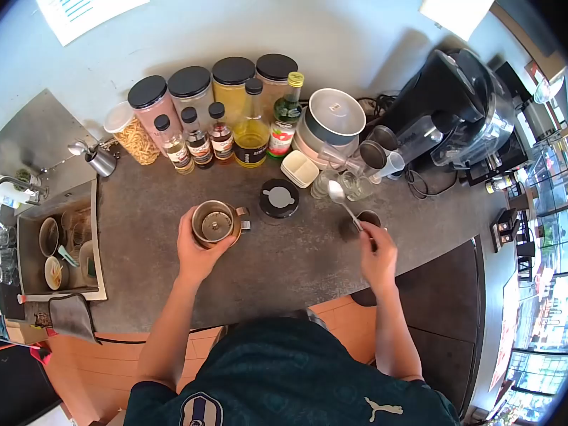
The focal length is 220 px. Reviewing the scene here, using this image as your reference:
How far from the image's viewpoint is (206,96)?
389 millimetres

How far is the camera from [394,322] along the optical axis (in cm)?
33.5

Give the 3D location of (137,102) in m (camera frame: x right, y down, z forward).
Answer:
(-0.288, -0.227, 0.325)

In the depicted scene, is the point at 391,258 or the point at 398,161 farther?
the point at 398,161

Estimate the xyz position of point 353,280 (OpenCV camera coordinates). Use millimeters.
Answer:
(190, 180, 552)

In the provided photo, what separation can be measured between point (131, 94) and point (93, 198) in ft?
1.16

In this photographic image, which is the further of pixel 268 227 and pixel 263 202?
pixel 268 227

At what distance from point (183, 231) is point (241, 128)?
9.75 inches

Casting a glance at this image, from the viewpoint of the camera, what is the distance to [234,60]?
371 millimetres

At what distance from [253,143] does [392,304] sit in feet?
1.64

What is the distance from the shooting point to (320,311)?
1.33 metres

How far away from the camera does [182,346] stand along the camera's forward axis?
329 mm

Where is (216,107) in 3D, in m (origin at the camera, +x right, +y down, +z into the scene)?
(-0.125, -0.202, 0.366)

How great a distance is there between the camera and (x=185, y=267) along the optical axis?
0.37m

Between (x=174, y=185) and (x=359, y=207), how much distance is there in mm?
506

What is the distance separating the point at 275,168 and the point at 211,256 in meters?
0.32

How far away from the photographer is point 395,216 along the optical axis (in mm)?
615

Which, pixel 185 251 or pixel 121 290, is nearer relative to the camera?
pixel 185 251

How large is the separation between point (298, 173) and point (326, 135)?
122mm

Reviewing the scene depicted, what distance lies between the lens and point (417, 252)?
608 mm

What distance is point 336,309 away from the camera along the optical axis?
4.469 ft
